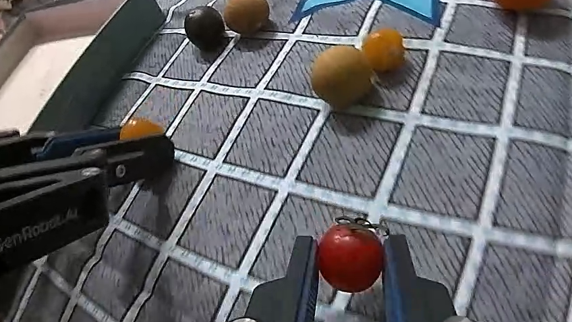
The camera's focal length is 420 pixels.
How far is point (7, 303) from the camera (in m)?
0.16
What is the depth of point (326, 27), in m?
0.22
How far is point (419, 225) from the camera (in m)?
0.14
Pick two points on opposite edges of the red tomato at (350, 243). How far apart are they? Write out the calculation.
Real size ~ 2.2 cm
Edge pixels: (347, 293), (353, 216)
Size in pixels = sqrt((353 - 347)**2 + (293 - 216)**2) = 77 px
